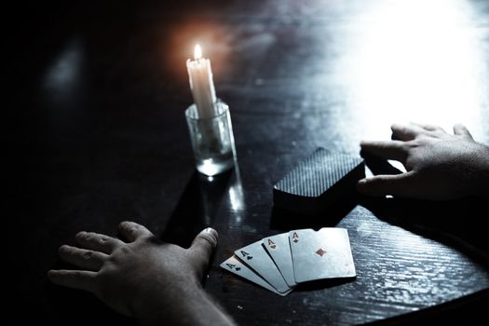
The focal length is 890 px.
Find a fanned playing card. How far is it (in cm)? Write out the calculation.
Location: (248, 274)
Edge pixels: (224, 261), (286, 294)
Span in the image = sqrt((286 - 224)^2 + (294 - 261)^2) = 70 px
Actual span ≈ 7.1 cm
Depth = focal length * actual span / span in the image = 890 * 7.1 / 70 = 90.3 cm
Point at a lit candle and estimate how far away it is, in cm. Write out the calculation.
Location: (201, 84)
Edge pixels: (196, 46), (207, 116)
Span in the image = sqrt((207 - 196)^2 + (116 - 46)^2) = 71 px
Actual span ≈ 8.1 cm
Depth = focal length * actual span / span in the image = 890 * 8.1 / 71 = 101.5 cm
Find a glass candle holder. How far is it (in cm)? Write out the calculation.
Location: (211, 140)
Edge pixels: (195, 104), (217, 173)
Span in the image = sqrt((217 - 195)^2 + (173 - 104)^2) = 72 px
Actual span ≈ 8.5 cm
Depth = focal length * actual span / span in the image = 890 * 8.5 / 72 = 105.1 cm
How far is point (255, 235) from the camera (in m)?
0.946
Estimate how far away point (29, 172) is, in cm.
112.9
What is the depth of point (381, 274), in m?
0.872
